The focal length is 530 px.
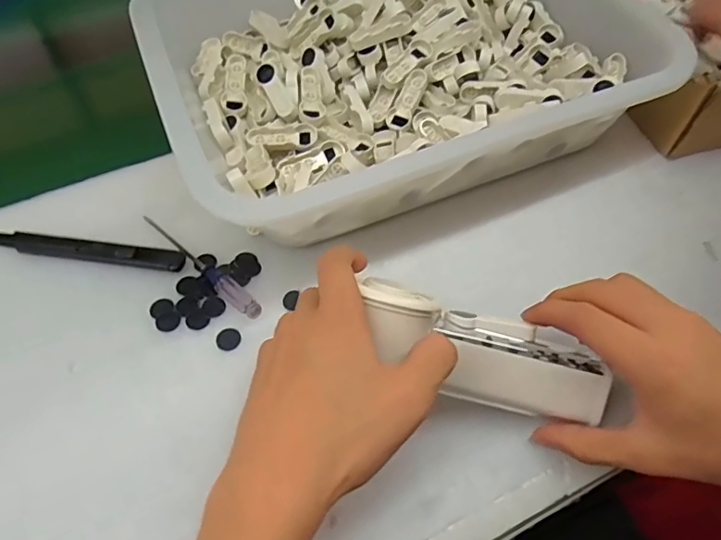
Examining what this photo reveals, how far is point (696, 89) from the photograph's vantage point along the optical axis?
366 millimetres

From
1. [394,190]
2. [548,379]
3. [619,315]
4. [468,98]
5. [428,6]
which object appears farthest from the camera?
[428,6]

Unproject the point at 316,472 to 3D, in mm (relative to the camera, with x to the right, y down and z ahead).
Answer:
(-17, 79, 211)

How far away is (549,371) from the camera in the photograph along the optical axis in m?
0.28

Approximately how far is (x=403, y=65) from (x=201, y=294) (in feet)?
0.75

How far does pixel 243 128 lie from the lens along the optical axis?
0.40 meters

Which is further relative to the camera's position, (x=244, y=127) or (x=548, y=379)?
(x=244, y=127)

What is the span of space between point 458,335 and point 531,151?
6.66 inches

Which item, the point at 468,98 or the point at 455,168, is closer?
the point at 455,168

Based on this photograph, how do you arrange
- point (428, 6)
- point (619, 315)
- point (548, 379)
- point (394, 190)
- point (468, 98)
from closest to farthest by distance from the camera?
1. point (619, 315)
2. point (548, 379)
3. point (394, 190)
4. point (468, 98)
5. point (428, 6)

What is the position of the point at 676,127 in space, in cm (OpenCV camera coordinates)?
(24.0, -10.9, 39.5)

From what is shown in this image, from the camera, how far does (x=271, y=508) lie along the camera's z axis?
0.20 meters

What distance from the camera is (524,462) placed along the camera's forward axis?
29.2cm

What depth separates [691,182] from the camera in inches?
16.00

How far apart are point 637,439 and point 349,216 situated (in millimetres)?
209

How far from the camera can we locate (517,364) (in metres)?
0.28

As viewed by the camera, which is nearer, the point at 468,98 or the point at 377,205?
the point at 377,205

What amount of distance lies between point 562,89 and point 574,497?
279mm

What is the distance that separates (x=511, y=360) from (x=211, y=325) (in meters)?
0.19

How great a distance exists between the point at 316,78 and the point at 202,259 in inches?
6.37

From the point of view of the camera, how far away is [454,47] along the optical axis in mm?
417

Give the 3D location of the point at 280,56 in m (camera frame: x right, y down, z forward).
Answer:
(-0.063, -0.170, 0.421)

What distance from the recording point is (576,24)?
42.7 centimetres
